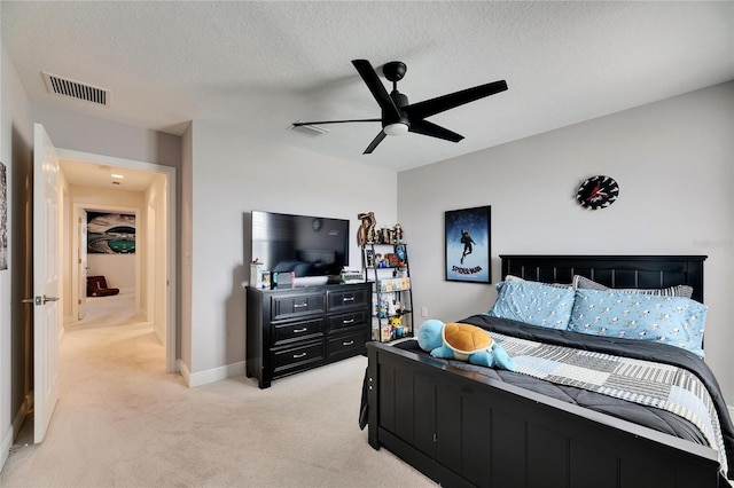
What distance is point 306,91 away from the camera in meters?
2.58

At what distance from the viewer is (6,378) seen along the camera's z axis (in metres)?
2.04

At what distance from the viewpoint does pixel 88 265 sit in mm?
8523

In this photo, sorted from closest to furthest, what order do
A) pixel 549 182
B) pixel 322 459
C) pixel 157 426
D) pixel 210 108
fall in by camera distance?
pixel 322 459
pixel 157 426
pixel 210 108
pixel 549 182

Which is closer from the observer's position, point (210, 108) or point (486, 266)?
point (210, 108)

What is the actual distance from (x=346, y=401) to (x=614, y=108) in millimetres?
3522

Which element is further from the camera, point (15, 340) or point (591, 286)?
point (591, 286)

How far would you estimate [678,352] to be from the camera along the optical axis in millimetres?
1969

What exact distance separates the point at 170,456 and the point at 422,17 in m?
3.04

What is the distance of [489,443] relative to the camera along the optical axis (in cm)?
151

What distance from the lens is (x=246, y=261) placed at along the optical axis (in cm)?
349

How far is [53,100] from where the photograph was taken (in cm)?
272

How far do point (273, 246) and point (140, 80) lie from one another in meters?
1.80

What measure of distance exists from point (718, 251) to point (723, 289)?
0.96 ft

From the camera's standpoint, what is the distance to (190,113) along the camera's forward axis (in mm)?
3002

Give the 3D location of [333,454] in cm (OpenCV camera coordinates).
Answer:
(-22, 134, 207)

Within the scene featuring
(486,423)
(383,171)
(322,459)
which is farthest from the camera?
(383,171)

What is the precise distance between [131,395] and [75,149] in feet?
7.47

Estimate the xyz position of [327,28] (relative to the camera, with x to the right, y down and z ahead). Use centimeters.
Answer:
(-23, -125, 187)

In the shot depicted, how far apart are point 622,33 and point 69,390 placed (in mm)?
5099

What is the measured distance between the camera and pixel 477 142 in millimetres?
3783

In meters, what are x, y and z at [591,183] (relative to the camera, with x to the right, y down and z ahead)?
(2.17, -0.58, 3.13)
